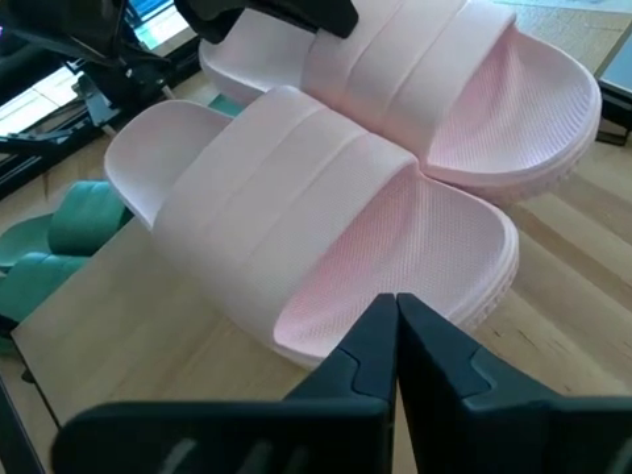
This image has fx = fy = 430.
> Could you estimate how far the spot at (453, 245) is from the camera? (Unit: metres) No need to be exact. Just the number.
0.15
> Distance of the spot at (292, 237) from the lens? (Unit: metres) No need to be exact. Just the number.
0.15
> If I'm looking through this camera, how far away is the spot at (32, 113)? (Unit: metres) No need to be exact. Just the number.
0.83
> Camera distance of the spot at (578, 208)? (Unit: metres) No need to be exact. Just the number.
0.33
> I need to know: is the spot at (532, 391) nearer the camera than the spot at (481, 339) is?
yes
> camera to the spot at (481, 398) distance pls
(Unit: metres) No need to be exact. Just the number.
0.06
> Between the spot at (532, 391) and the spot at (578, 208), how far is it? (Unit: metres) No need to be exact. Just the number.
0.33
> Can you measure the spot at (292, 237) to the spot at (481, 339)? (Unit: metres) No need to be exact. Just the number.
0.21
